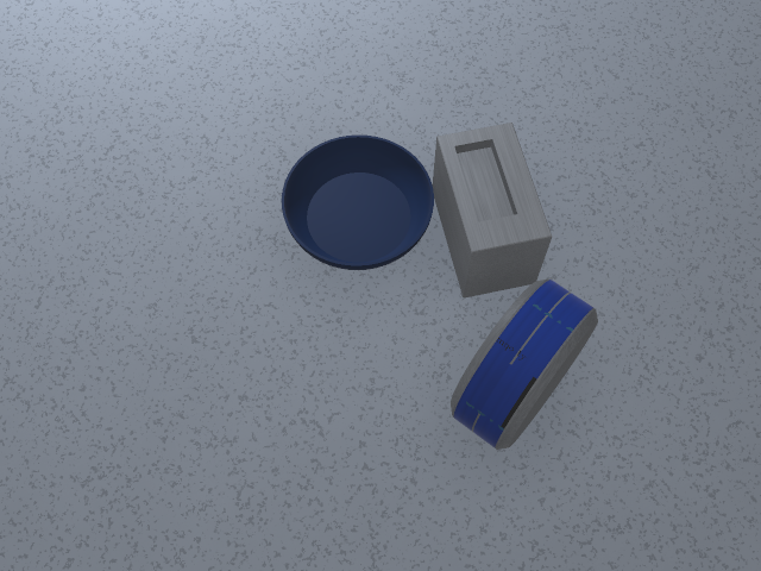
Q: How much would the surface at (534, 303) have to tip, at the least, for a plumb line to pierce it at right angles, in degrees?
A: 16
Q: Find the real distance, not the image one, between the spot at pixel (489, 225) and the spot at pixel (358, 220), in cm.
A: 9.1
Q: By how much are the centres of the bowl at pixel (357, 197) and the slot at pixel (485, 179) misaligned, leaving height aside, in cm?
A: 7.0
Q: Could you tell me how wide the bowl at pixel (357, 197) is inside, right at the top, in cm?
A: 8.4
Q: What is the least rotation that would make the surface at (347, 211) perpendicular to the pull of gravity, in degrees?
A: 0
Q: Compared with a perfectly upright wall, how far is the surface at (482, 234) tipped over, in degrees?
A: 90
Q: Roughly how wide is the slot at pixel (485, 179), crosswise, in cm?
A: 2.2
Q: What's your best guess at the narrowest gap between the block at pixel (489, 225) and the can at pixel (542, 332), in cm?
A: 2.2
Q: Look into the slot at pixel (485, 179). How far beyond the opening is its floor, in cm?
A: 0.8
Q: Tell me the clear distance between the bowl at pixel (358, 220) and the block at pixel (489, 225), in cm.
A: 0.4
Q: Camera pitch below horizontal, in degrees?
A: 64
